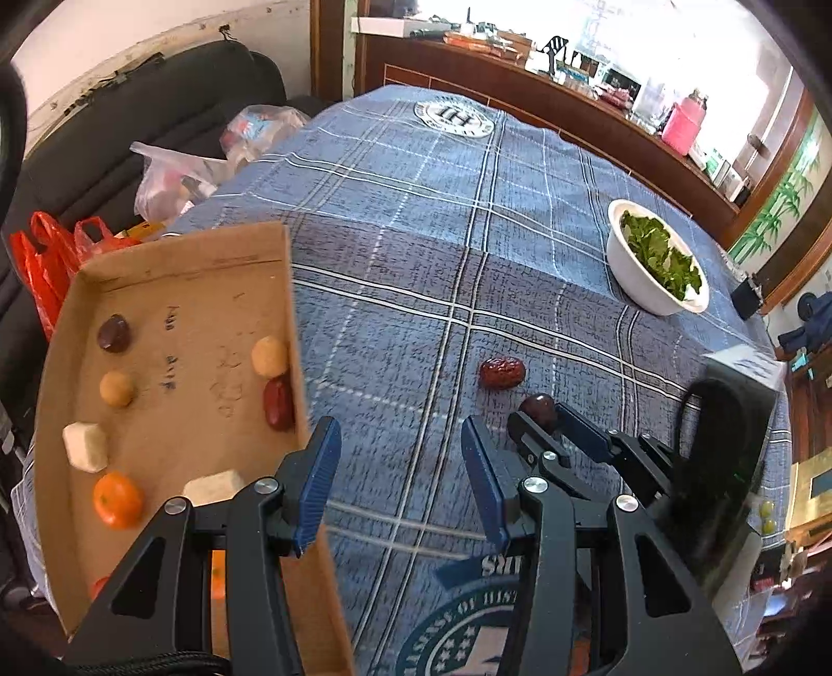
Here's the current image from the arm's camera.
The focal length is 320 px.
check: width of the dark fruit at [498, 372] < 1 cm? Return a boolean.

false

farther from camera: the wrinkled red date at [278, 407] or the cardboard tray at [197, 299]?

That's the cardboard tray.

